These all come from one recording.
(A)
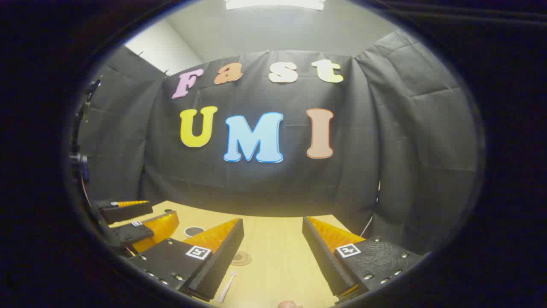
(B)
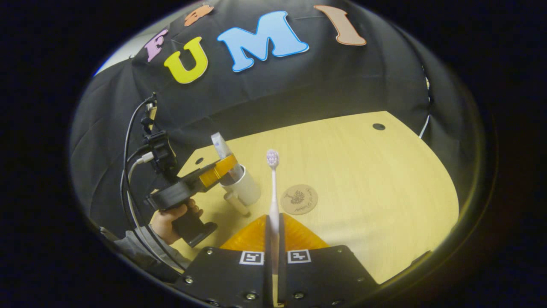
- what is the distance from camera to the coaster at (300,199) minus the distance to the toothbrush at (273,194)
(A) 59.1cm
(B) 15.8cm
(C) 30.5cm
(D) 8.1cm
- (B) 15.8cm
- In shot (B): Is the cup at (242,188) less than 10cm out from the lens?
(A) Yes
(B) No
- (B) No
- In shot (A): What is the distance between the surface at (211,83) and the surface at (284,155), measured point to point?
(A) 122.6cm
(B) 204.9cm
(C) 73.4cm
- (C) 73.4cm
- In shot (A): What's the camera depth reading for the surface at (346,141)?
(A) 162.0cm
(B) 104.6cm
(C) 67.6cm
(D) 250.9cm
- (C) 67.6cm
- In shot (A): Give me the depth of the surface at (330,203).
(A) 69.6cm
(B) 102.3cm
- (A) 69.6cm
